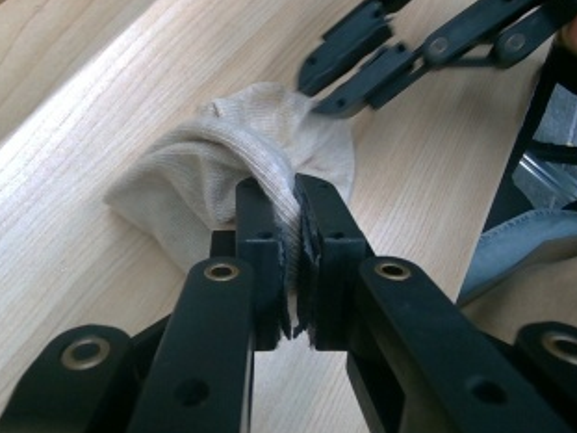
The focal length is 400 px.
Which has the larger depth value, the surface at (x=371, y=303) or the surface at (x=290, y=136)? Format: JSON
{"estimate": "surface at (x=290, y=136)"}
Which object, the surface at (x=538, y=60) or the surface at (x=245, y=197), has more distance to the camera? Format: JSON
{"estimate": "surface at (x=538, y=60)"}
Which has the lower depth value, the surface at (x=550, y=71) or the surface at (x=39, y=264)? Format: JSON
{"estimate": "surface at (x=39, y=264)"}
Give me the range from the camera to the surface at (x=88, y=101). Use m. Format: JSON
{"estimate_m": 0.161}
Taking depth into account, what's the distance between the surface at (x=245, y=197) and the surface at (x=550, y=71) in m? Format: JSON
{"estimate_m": 0.293}
